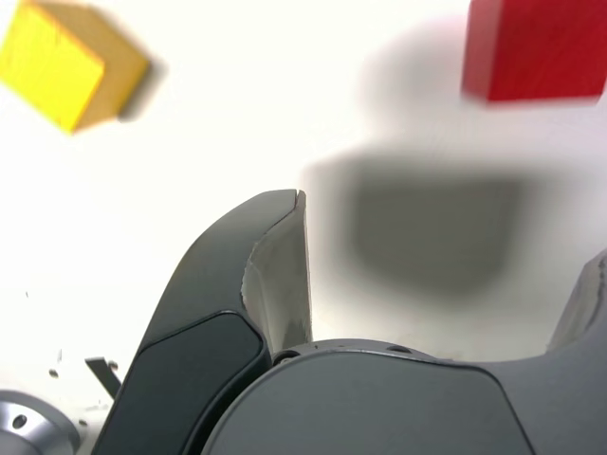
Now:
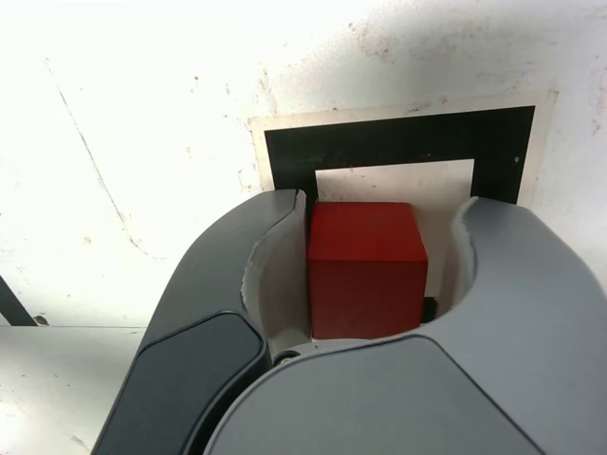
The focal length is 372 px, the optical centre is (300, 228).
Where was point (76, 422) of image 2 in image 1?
out of view
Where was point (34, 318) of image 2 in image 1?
out of view
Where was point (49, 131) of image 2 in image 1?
hidden
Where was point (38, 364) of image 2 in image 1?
out of view
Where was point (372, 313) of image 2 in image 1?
out of view
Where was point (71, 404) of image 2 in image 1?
out of view
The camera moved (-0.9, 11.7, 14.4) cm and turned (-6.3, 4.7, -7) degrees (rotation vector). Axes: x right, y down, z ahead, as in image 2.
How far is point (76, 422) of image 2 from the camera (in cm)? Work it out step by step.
Match in image 1: out of view, so can't triangulate
Depth ≈ 29.4 cm
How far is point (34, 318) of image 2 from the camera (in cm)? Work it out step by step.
Match in image 1: out of view, so can't triangulate
Depth ≈ 22.7 cm
